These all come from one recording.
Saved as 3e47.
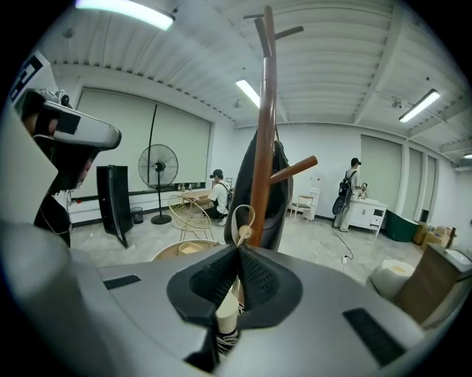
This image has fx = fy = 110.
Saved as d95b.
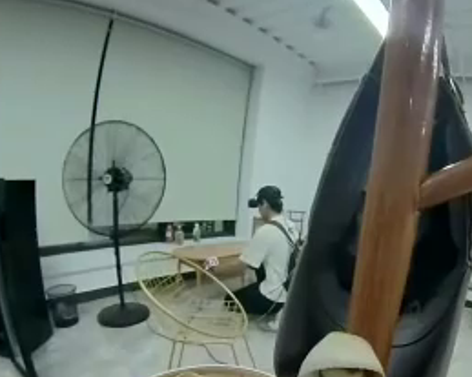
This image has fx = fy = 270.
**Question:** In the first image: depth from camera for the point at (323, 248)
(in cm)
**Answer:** 181

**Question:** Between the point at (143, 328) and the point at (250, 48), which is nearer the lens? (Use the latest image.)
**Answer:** point at (143, 328)

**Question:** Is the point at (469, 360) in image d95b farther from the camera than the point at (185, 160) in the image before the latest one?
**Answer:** No

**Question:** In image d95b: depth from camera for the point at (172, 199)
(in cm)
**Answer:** 406

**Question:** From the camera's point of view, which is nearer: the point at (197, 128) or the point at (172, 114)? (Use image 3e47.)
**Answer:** point at (172, 114)

